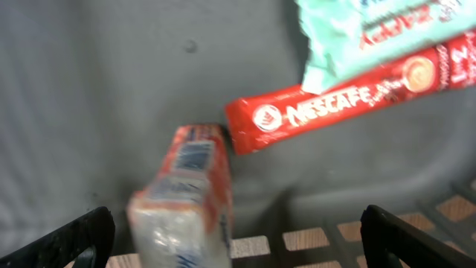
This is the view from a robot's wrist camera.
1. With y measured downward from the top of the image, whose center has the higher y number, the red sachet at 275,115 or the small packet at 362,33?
The red sachet.
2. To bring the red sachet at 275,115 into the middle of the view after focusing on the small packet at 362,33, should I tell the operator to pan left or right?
Left.
